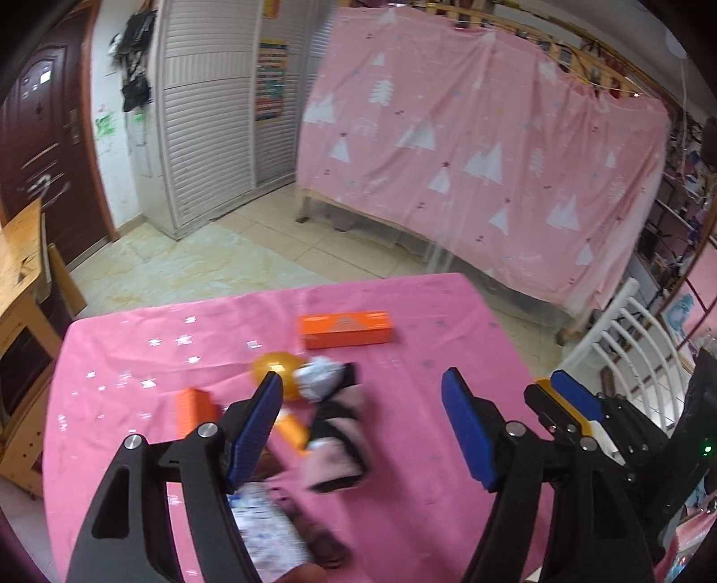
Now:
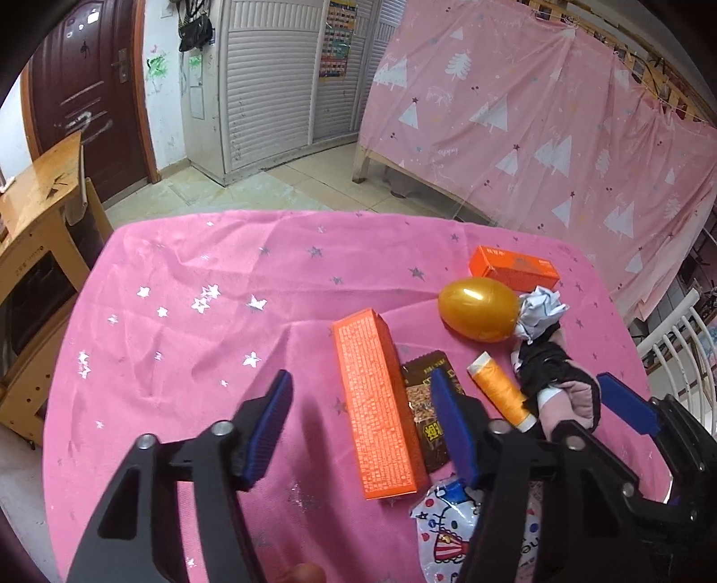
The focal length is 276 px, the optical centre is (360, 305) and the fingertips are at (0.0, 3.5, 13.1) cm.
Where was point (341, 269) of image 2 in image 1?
[199, 351]
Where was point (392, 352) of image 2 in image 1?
[210, 411]
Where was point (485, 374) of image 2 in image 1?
[282, 426]
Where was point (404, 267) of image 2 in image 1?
[244, 343]
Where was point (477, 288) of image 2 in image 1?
[274, 361]
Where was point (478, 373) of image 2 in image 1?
[277, 425]
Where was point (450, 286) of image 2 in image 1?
[259, 360]
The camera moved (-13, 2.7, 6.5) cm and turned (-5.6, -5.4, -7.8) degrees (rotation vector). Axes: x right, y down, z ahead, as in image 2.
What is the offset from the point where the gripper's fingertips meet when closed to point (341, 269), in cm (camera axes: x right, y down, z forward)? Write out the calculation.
Match in image 1: (199, 351)
Lens distortion: too large to triangulate
Estimated depth: about 19.4 cm
Right of the camera = (x - centre x) * depth / focal length = (341 - 360) * 19.4 / 276 = -1.3 cm
Down from the camera = (y - centre y) * depth / focal length = (269 - 305) * 19.4 / 276 = -2.5 cm
From the fingertips = (right, down, depth) - fingertips = (-1.3, -2.5, 19.4) - (0.0, 3.5, 13.1) = (-1.3, -6.0, 6.3) cm
Would closing now pinch that exact spot? no
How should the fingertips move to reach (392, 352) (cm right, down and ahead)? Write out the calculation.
Match in image 1: (210, 411)
Lens distortion: too large to triangulate
Estimated depth: about 14.2 cm
Right of the camera = (x - centre x) * depth / focal length = (392 - 360) * 14.2 / 276 = 1.6 cm
Down from the camera = (y - centre y) * depth / focal length = (352 - 305) * 14.2 / 276 = 2.4 cm
From the fingertips = (right, down, depth) - fingertips = (1.6, 2.4, 14.2) - (0.0, 3.5, 13.1) = (1.6, -1.1, 1.1) cm
Would closing now pinch that exact spot? maybe
